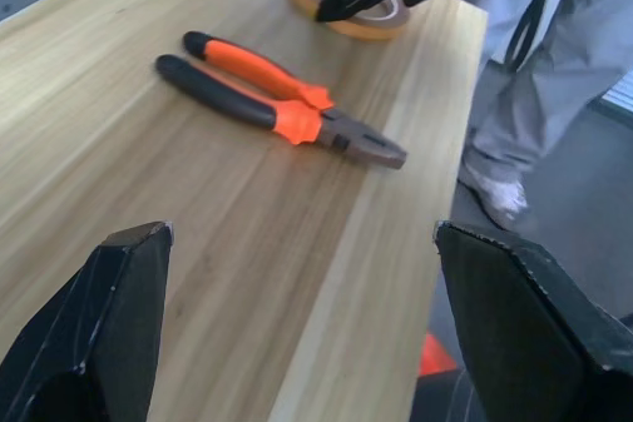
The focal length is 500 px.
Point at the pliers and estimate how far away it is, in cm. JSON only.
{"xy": [306, 115], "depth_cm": 29.9}
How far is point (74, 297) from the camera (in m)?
0.070
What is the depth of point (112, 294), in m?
0.071
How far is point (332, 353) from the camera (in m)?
0.229
